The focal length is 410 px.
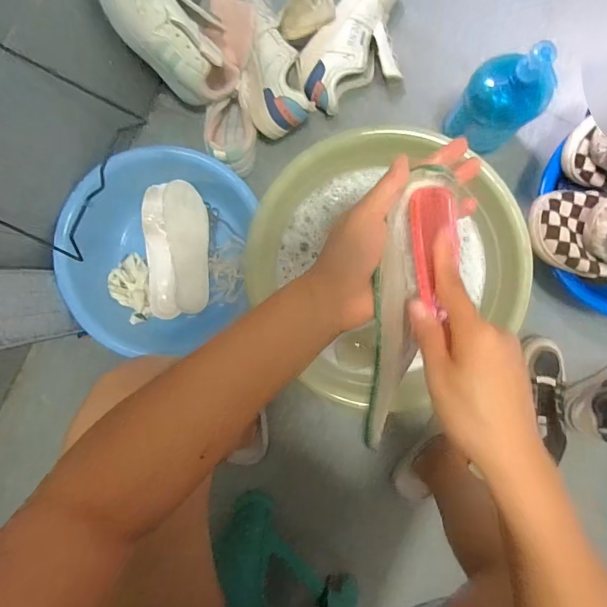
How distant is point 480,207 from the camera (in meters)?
0.599

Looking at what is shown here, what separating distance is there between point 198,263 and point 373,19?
1.631ft

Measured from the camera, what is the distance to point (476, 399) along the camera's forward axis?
24.9 cm

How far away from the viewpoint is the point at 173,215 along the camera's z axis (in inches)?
28.36

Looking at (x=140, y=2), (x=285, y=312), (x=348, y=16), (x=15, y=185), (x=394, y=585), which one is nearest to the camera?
(x=285, y=312)

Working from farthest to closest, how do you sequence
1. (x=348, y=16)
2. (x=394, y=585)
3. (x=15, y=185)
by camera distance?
1. (x=394, y=585)
2. (x=348, y=16)
3. (x=15, y=185)

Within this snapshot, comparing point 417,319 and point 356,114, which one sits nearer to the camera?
point 417,319

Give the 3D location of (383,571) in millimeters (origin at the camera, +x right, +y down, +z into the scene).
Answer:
(144, 475, 725)

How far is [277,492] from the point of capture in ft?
2.372

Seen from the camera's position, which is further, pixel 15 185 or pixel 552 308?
pixel 552 308

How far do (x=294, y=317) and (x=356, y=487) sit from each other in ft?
1.887

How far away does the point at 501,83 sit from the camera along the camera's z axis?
550 millimetres

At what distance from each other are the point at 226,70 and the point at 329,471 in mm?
705

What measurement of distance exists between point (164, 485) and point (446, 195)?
0.276 m

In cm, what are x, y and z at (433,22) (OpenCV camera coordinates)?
(23.7, -50.8, 72.3)

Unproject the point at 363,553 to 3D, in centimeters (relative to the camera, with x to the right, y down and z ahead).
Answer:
(11.0, 44.6, 72.9)

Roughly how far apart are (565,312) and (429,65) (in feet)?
1.694

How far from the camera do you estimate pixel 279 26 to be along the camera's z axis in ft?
2.148

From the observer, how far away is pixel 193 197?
28.11 inches

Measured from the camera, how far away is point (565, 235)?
579 millimetres

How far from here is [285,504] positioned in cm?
72.3

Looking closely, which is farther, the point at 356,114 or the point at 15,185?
the point at 356,114

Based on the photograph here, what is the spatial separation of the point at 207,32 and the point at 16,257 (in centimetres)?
43.1
